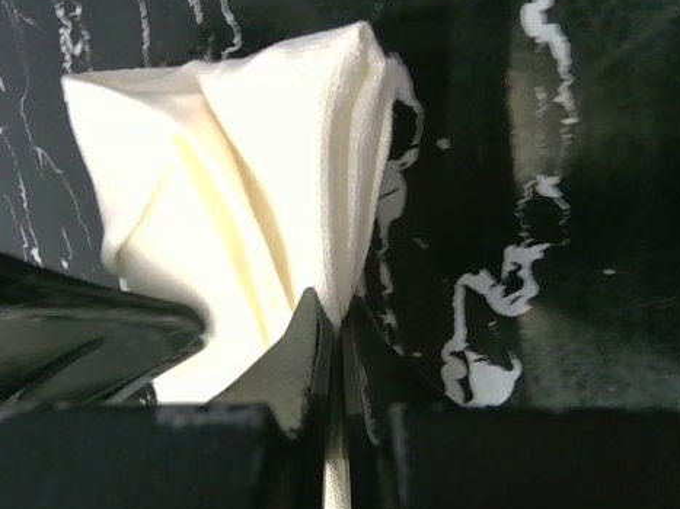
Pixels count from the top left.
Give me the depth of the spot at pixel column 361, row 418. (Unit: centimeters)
7.3 cm
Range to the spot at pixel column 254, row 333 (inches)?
7.9 in
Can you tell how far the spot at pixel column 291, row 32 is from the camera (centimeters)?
16.1 cm
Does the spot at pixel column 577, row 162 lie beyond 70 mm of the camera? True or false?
True
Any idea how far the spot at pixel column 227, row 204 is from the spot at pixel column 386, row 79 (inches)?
2.8 in
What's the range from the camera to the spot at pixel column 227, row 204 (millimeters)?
176 mm
